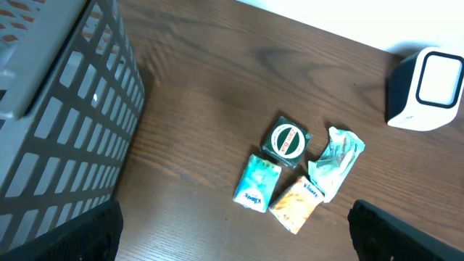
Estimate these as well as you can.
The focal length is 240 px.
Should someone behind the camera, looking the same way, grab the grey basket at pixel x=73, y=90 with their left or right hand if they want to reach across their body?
right

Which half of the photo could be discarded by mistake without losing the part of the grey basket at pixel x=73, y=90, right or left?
right

